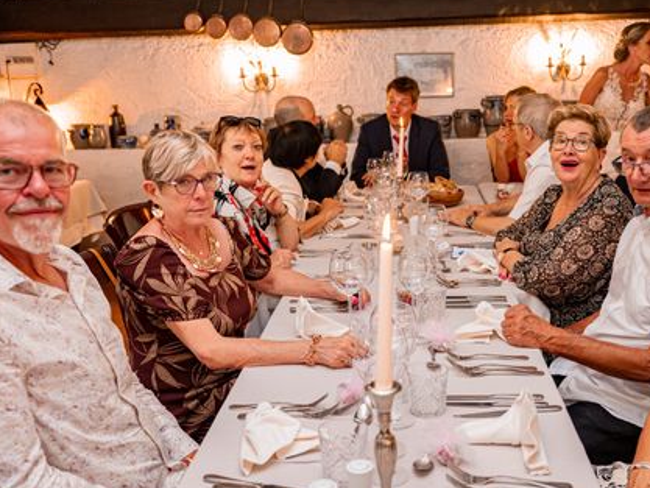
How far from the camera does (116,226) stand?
9.21 ft

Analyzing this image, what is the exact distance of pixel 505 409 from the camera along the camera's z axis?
4.82 feet

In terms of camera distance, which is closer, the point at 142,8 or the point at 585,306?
the point at 585,306

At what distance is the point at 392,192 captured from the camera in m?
3.41

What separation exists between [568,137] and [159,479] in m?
1.94

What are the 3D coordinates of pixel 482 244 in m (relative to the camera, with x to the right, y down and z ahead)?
(0.82, 0.00, 3.32)

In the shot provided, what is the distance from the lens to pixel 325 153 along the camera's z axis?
17.5 ft

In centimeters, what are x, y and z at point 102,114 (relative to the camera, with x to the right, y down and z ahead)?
(-294, -172, 899)

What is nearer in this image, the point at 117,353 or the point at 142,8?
the point at 117,353

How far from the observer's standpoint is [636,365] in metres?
1.78

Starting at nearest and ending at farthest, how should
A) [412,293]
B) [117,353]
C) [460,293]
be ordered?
[117,353]
[412,293]
[460,293]

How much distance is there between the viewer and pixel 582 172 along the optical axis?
255 cm

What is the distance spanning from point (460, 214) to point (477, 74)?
493 centimetres

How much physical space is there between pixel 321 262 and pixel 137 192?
477 centimetres

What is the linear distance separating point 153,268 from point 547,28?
7.43 meters

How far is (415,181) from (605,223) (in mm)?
1406

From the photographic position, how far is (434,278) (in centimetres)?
223

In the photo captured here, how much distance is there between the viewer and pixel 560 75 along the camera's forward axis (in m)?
7.97

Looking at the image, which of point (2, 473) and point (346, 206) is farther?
point (346, 206)

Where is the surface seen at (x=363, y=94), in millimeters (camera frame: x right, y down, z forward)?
(519, -1952, 8497)

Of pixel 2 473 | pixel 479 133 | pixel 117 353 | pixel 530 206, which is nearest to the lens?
pixel 2 473

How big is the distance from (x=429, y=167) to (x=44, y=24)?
18.3ft

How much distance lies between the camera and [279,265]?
2778mm
